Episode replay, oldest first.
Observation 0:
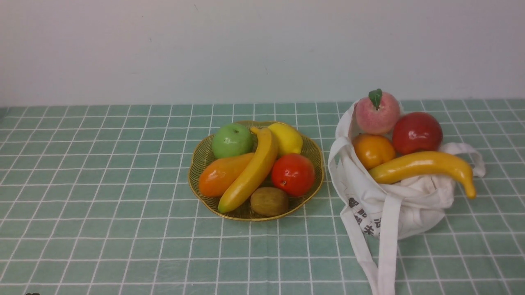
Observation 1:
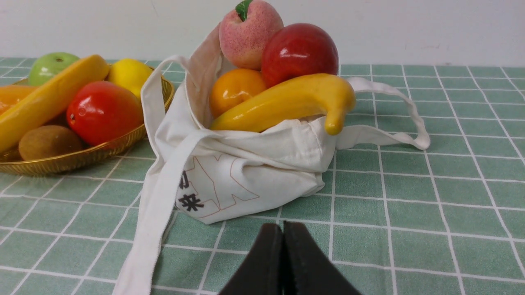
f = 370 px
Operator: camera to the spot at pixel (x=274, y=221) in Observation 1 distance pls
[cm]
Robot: 34.3 centimeters
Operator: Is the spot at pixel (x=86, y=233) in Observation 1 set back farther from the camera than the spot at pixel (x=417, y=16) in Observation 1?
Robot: No
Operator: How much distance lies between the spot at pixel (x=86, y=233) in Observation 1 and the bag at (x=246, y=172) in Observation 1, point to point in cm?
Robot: 16.4 centimeters
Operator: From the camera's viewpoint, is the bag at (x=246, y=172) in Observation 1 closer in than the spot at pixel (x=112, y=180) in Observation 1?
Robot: Yes
